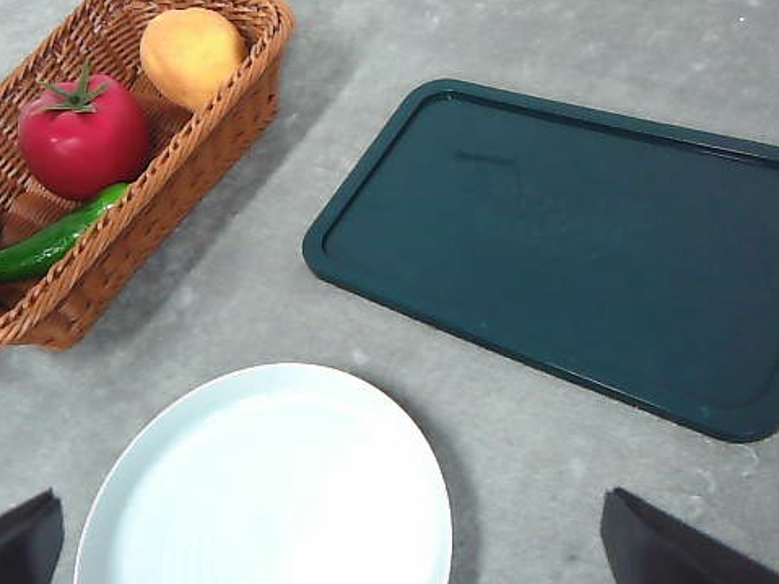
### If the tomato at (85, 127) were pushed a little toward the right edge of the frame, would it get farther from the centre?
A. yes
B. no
B.

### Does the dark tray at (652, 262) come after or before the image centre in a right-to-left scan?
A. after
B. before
B.

